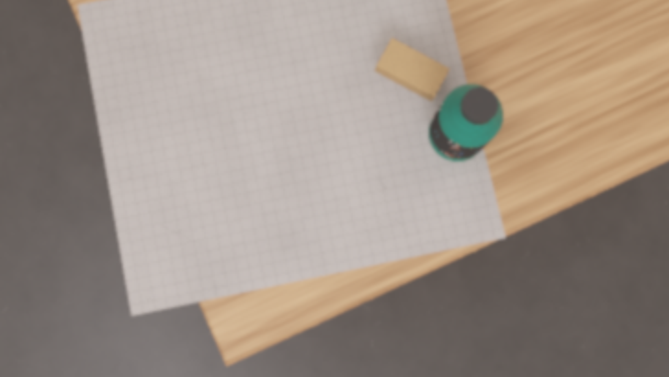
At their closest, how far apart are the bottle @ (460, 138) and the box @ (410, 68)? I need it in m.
0.011 m
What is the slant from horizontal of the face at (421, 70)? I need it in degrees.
0°
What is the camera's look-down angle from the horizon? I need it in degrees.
81°
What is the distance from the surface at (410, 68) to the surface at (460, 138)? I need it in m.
0.109 m
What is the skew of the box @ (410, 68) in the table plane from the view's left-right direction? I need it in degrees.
29°
